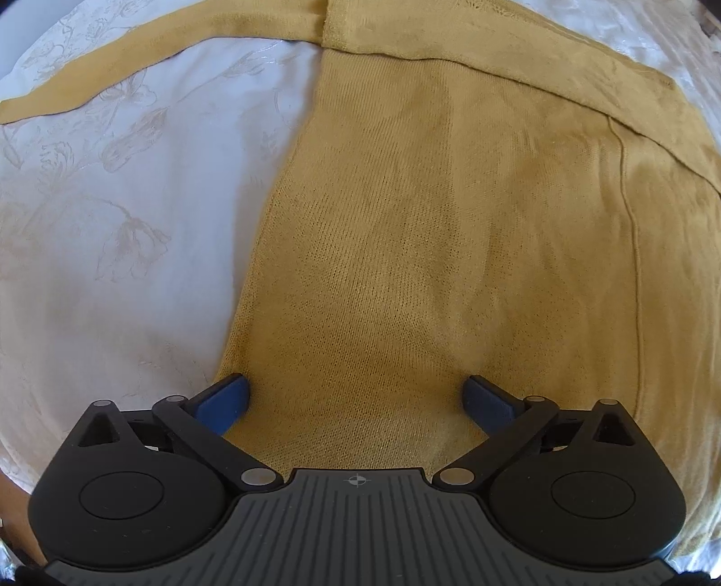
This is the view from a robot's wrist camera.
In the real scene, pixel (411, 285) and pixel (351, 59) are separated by 0.160 metres, point to point.
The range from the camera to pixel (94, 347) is 0.118 metres.
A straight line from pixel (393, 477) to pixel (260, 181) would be 0.134 metres long.
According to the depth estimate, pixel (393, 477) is 0.061 metres from the camera.
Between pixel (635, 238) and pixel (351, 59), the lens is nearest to pixel (635, 238).
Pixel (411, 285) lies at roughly 0.129 metres from the camera.
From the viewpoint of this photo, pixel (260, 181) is 0.145 metres away.
